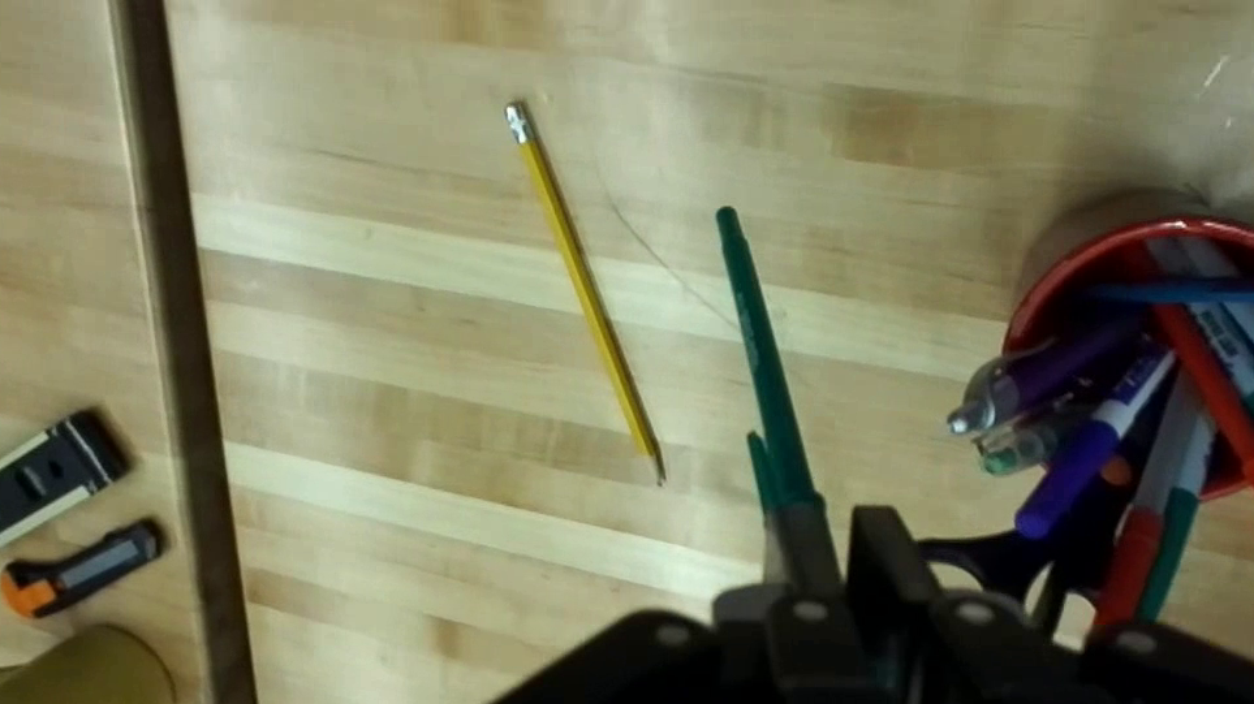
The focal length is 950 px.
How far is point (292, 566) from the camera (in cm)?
54.4
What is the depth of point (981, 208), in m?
0.358
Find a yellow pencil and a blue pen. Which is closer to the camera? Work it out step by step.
Yellow pencil: pixel (526, 138), depth ≈ 39.3 cm
Blue pen: pixel (1087, 450), depth ≈ 27.4 cm
Compare the depths: 27.4 < 39.3
Closer to the camera: blue pen
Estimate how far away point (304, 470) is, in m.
0.512
